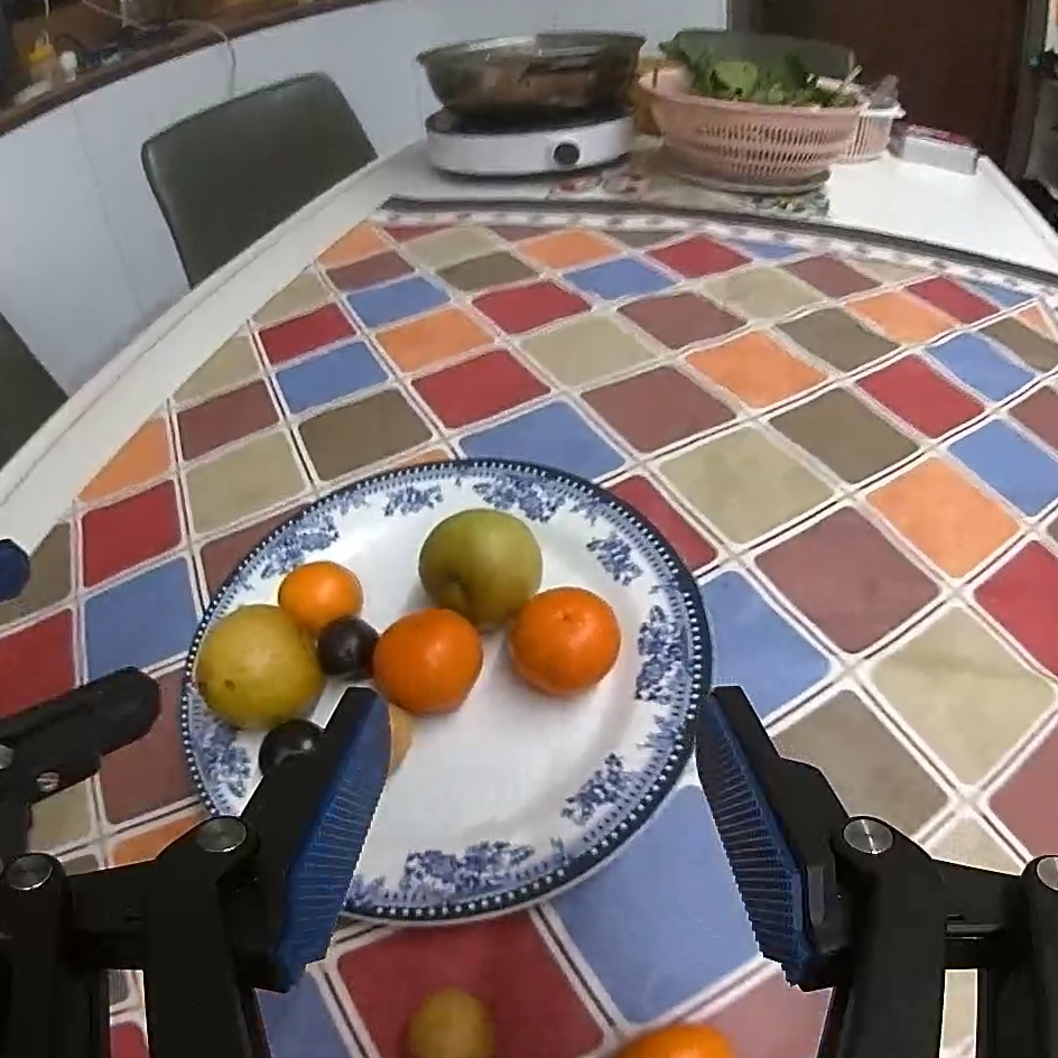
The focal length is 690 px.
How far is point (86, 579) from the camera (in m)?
0.320
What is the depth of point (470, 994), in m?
0.180
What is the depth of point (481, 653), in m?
0.248
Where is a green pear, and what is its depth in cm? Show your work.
Pixel: (479, 560)
Edge pixels: (429, 534), (534, 592)
Size in pixels = sqrt((534 - 429)**2 + (592 - 534)**2) = 120 px
Real size ~ 4.6 cm
Distance = focal length * real size / size in pixels = 690 * 4.6 / 120 = 26.4 cm
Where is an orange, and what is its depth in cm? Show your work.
Pixel: (566, 632)
Edge pixels: (510, 651), (619, 630)
Size in pixels = sqrt((619 - 510)**2 + (651 - 630)**2) = 111 px
Real size ~ 4.0 cm
Distance = focal length * real size / size in pixels = 690 * 4.0 / 111 = 24.9 cm
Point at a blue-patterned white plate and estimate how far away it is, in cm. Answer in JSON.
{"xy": [510, 794], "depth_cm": 22.7}
